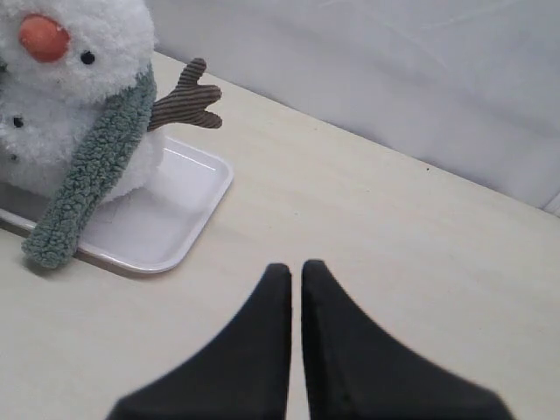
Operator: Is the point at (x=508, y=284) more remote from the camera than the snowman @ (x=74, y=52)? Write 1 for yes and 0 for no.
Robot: 1
